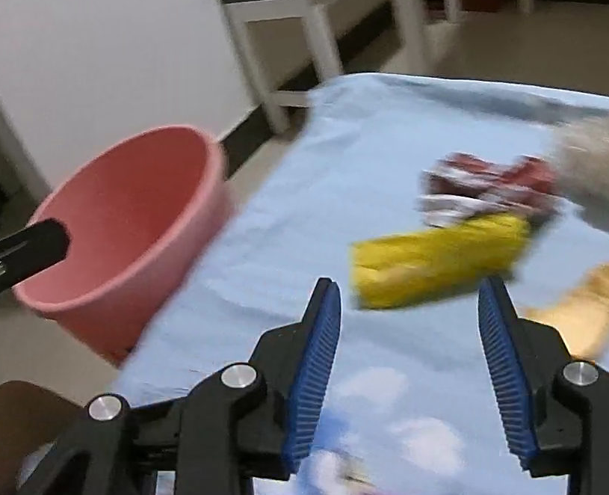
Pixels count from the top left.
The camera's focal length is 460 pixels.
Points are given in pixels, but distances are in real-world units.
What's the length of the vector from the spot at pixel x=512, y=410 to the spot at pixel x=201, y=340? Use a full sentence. From the spot at pixel x=512, y=410 to the spot at pixel x=201, y=340 it is 23.1 centimeters.
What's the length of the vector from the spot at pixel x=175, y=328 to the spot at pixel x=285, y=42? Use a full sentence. From the spot at pixel x=175, y=328 to the spot at pixel x=285, y=42 it is 127.2 centimeters.
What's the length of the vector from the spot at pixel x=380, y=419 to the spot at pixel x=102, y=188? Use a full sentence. From the spot at pixel x=380, y=419 to the spot at pixel x=102, y=188 it is 38.0 centimeters.
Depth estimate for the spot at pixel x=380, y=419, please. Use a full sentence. The depth of the spot at pixel x=380, y=419 is 21.4 centimeters.
